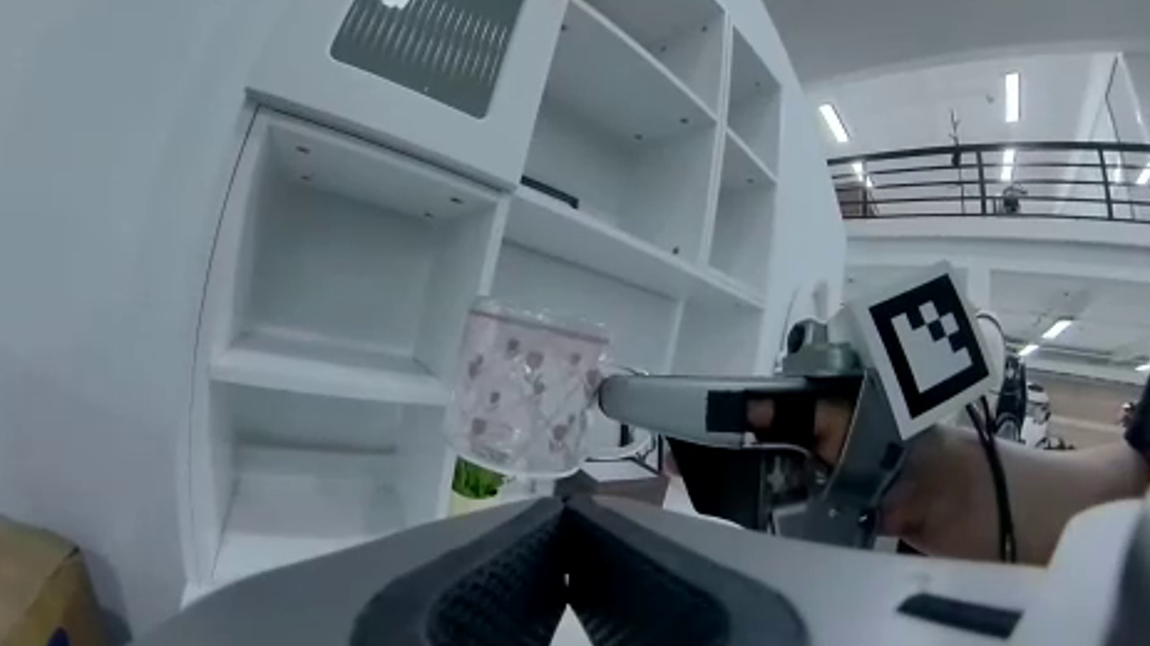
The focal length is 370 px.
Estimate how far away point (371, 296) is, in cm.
56.3
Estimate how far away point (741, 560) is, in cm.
6.7
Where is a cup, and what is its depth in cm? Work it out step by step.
Pixel: (530, 393)
Edge pixels: (456, 385), (586, 415)
Span in the image = sqrt((586 - 456)^2 + (415 - 385)^2) = 133 px
True span ≈ 7.1 cm
Distance from the camera = focal length * true span / span in the image = 370 * 7.1 / 133 = 19.8 cm
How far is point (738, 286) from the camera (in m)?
0.758
